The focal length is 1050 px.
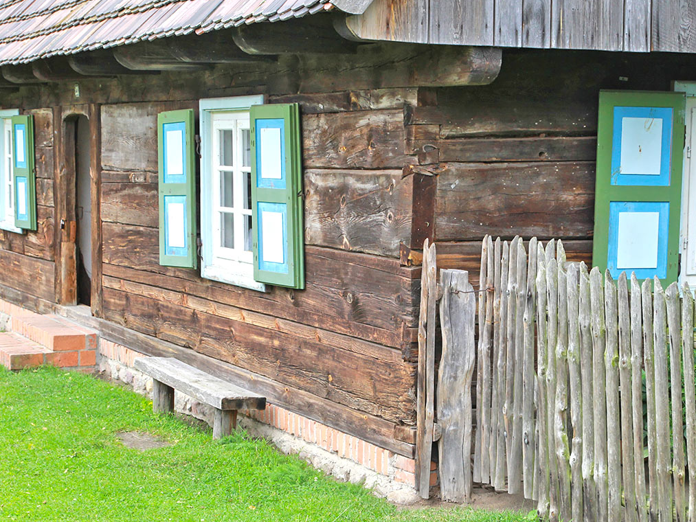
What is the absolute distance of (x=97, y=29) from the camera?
712 cm

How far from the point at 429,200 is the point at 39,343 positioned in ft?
18.6

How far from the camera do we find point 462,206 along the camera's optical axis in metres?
5.63

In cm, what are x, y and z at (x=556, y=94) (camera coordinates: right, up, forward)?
(115, 92, 578)

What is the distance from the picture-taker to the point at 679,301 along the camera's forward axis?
433cm

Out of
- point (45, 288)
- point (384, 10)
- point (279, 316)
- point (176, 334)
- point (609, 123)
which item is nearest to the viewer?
point (384, 10)

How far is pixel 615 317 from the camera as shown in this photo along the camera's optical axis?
468 centimetres

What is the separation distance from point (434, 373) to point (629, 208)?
1.46m

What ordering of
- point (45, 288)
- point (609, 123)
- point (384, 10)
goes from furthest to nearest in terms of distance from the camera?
point (45, 288), point (609, 123), point (384, 10)

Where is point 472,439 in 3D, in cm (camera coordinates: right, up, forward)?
(68, -98, 575)

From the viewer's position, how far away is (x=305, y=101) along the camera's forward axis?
6411 mm

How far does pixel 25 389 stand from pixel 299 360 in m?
3.30

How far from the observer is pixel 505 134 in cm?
569

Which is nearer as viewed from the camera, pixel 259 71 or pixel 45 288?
pixel 259 71

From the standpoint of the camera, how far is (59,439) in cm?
735

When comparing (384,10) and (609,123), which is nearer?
(384,10)

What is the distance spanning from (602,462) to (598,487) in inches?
4.7

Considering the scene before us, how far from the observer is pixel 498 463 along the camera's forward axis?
5.48 meters

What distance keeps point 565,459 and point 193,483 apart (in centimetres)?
232

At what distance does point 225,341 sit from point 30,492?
182 cm

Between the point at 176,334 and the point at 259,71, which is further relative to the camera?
the point at 176,334

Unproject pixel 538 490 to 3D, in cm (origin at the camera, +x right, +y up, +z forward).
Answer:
(96, -116, 530)

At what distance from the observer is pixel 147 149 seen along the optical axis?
848 centimetres
